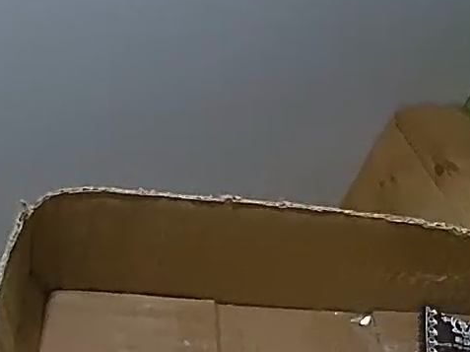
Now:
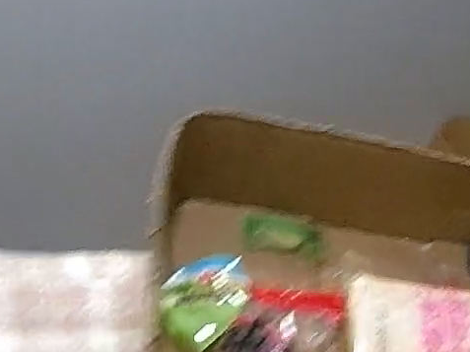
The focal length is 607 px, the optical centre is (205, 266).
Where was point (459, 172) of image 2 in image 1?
[405, 233]
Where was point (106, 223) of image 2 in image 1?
hidden
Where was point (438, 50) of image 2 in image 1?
[385, 37]
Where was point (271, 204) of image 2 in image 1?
[162, 290]
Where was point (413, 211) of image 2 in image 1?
[347, 282]
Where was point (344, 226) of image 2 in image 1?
[258, 306]
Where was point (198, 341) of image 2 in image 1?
out of view
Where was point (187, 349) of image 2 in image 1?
out of view
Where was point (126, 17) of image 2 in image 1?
[27, 25]
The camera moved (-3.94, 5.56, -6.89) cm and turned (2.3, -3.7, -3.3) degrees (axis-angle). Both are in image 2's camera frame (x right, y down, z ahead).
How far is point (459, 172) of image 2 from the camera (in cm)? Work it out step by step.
Same point in image 1: (405, 233)
Lens distortion: too large to triangulate
Depth ≈ 32.6 cm
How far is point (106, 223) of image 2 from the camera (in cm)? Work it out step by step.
Same point in image 1: hidden, so can't triangulate
Depth ≈ 93.3 cm
